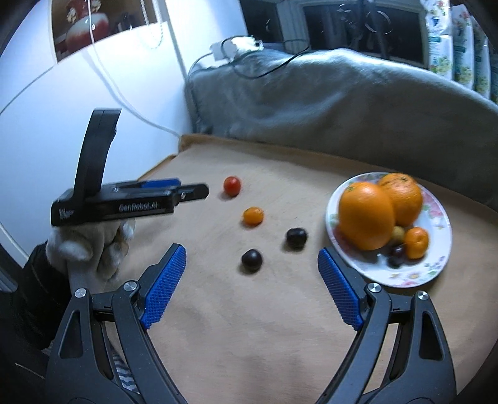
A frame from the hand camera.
(1) Which is farther away in this picture, the plate or the small orange fruit at pixel (253, 216)? Reply in plain English.
Solution: the small orange fruit
(2) The large orange at pixel (365, 212) is how far from the plate at pixel (370, 264)? Reply in plain English.
Solution: It's about 2.5in.
(3) open gripper how much for the small orange fruit at pixel (253, 216)? Reply in plain English.
Solution: About 1.1in.
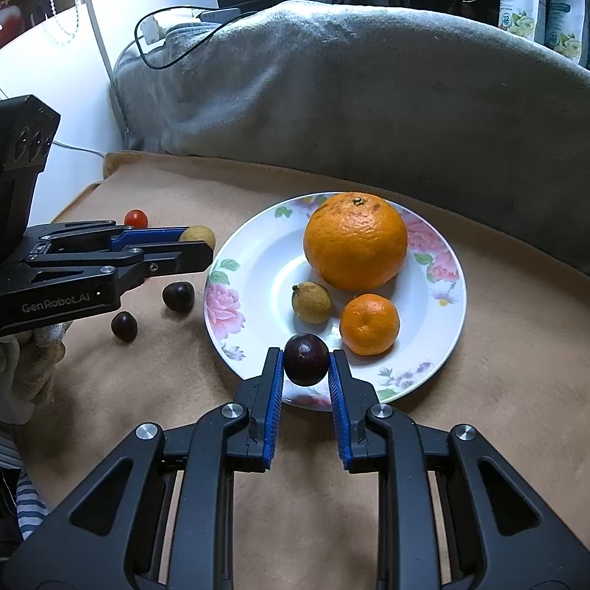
(4) Which is farther away in this picture, the small orange oval fruit at pixel (369, 326) or the white flowered plate? Reply in plain English.
Solution: the white flowered plate
(5) The small orange oval fruit at pixel (369, 326) is how far from the white flowered plate at pixel (256, 271)? Reply in plain English.
Solution: It's about 3.9in.
(6) open gripper how much for the small orange oval fruit at pixel (369, 326)? Reply in plain English.
Solution: About 1.4in.
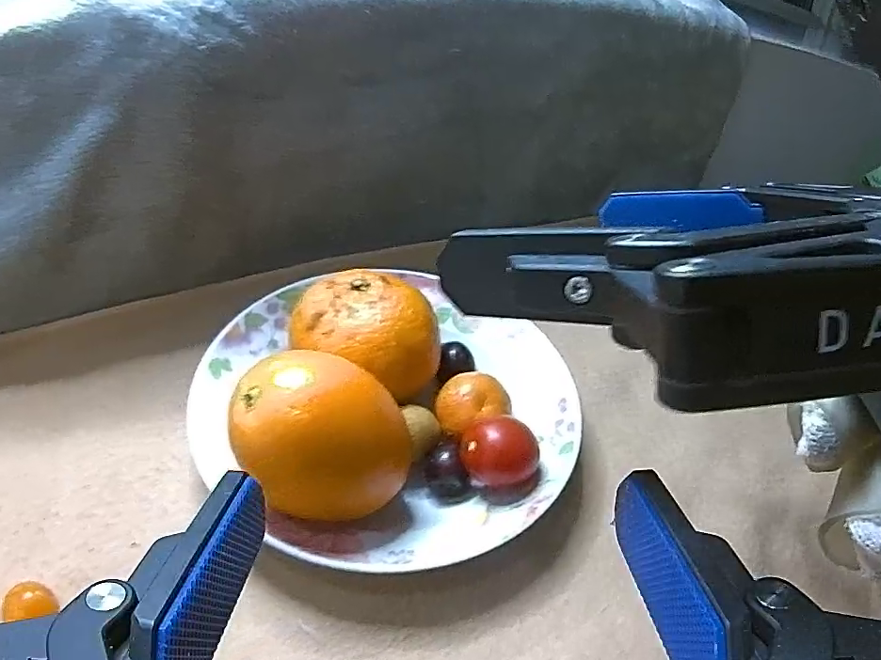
(7) The dark grape at pixel (443, 463) is how far from the flowered plate at pixel (412, 534)? Reply in plain English.
Solution: It's about 1.4in.
(8) open gripper how much for the red tomato at pixel (501, 454)? Reply in plain English.
Solution: About 1.2in.
